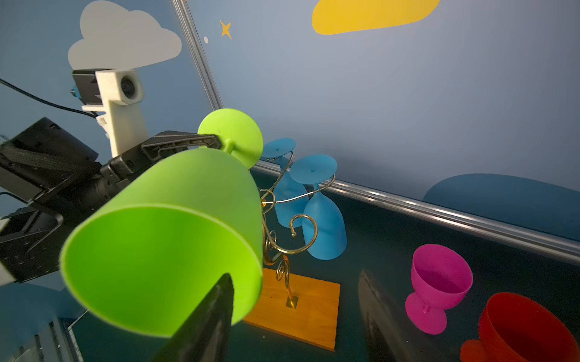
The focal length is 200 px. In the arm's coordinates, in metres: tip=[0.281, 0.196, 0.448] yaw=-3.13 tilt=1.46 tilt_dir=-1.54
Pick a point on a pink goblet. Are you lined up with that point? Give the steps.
Pink goblet: at (442, 277)
Where the gripper would land if it went straight down: below the picture
Offset right in the picture ≈ 0.236 m
Offset up in the picture ≈ 0.163 m
Picture right, in the arm's axes = (cos(yaw), sin(yaw)) = (cos(-3.13), sin(-3.13)) = (-1.000, -0.012)
Picture up, in the arm's axes = (-sin(yaw), cos(yaw)) = (0.012, -1.000)
Move = offset right * picture right + offset up * picture up = 0.236 * (-1.000, -0.012) + 0.163 * (0.012, -1.000) = (-0.234, -0.166) m
Target = tip + move = (0.281, 0.196) + (-0.234, -0.166) = (0.047, 0.030) m
Length of the move = sqrt((-0.234)^2 + (-0.166)^2) = 0.287 m
Lined up (within 0.02 m)? 0.287 >= 0.02, so no
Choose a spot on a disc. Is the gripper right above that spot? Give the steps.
Disc: at (228, 123)
Where the gripper would land if it went straight down: below the picture
Offset right in the picture ≈ -0.071 m
Offset up in the picture ≈ 0.176 m
Picture right, in the arm's axes = (cos(yaw), sin(yaw)) = (cos(-3.13), sin(-3.13)) = (-1.000, -0.012)
Picture up, in the arm's axes = (-sin(yaw), cos(yaw)) = (0.012, -1.000)
Move = offset right * picture right + offset up * picture up = -0.071 * (-1.000, -0.012) + 0.176 * (0.012, -1.000) = (0.073, -0.175) m
Target = tip + move = (0.281, 0.196) + (0.073, -0.175) = (0.354, 0.021) m
Length of the move = sqrt(0.073^2 + (-0.175)^2) = 0.190 m
Lined up (within 0.02 m)? 0.190 >= 0.02, so no
